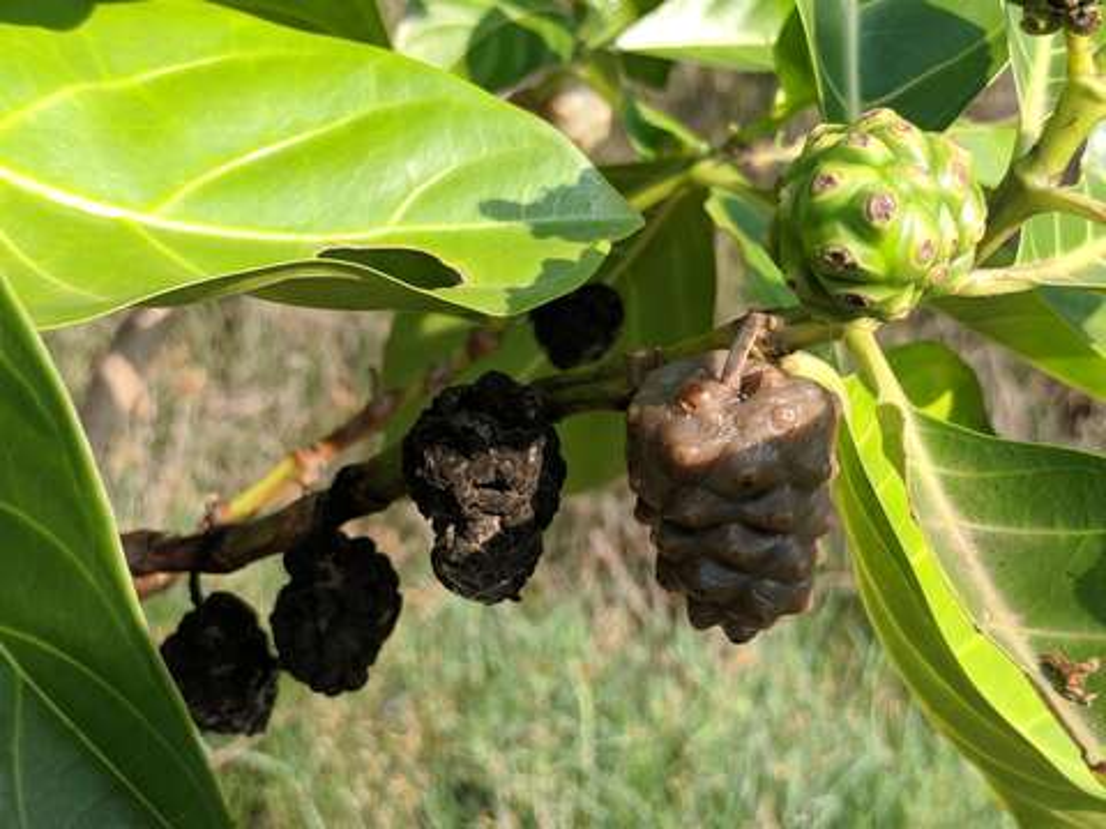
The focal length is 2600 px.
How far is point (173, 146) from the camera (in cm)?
56.8
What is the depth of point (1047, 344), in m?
0.66
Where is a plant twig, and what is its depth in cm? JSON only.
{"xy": [385, 466], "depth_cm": 58.4}
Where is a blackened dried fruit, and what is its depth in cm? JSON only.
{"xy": [733, 487], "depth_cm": 53.6}
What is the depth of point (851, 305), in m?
0.53
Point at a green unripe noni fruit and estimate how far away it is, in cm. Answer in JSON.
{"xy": [876, 217], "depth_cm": 51.9}
